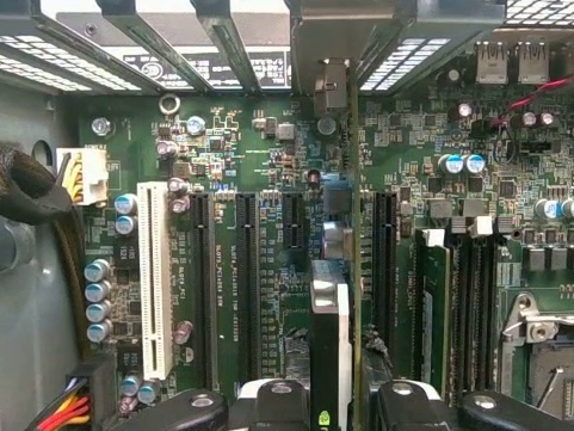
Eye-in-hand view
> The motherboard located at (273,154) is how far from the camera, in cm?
The estimated depth of the motherboard located at (273,154) from the camera is 21.1 centimetres.
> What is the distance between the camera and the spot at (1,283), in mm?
The distance between the lens and the spot at (1,283) is 171 millimetres.
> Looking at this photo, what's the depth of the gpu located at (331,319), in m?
The camera is separated from the gpu located at (331,319) by 0.137 metres.
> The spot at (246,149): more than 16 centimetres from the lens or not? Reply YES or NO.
YES
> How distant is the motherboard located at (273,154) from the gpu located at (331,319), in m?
The gpu located at (331,319) and the motherboard located at (273,154) sit about 0.096 metres from each other.
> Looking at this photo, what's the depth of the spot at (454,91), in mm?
The spot at (454,91) has a depth from the camera of 203 millimetres.
